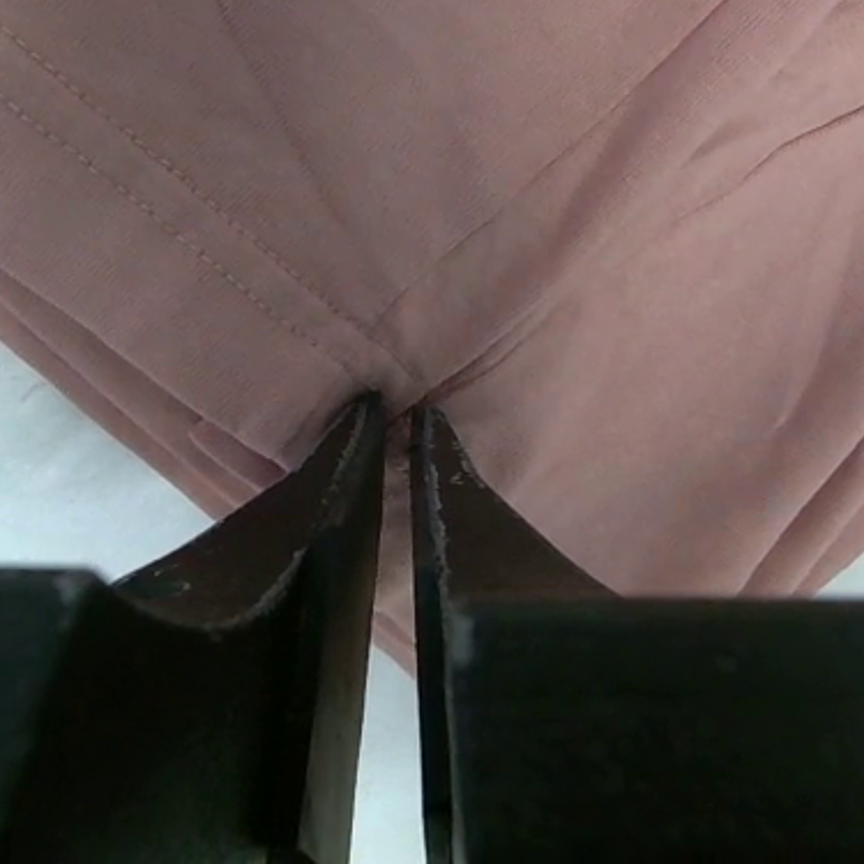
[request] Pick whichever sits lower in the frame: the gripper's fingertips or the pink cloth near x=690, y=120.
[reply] The gripper's fingertips
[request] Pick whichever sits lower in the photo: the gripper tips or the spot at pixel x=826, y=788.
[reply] The spot at pixel x=826, y=788
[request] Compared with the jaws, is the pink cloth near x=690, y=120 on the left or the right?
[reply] Right
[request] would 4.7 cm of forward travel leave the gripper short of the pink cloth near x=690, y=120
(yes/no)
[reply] No
